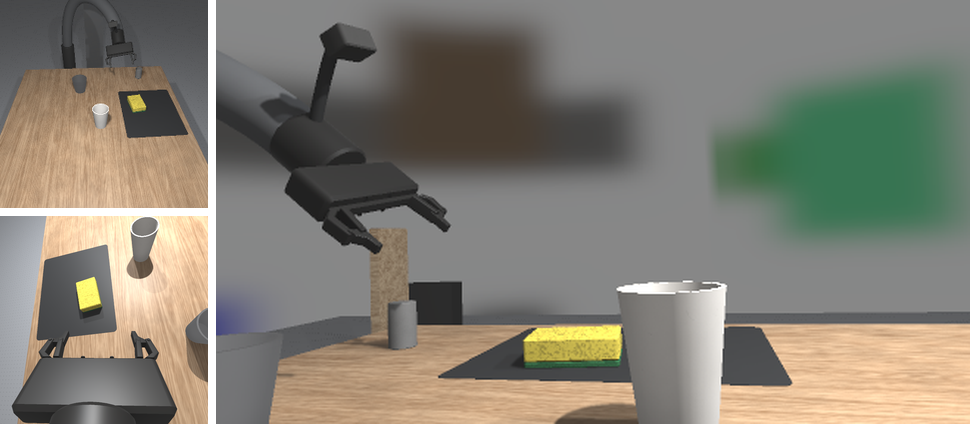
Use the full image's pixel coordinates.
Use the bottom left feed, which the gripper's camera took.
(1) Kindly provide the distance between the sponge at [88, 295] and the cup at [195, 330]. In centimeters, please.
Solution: Around 27.6 cm
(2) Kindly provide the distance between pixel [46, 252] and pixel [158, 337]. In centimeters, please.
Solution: Around 54.2 cm
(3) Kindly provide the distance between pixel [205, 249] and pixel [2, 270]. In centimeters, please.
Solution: Around 211.0 cm
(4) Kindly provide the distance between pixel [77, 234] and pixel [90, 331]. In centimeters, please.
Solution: Around 41.5 cm
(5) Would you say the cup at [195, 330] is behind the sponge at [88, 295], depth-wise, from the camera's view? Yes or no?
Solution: No
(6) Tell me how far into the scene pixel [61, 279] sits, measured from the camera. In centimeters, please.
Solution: Around 42.5 cm
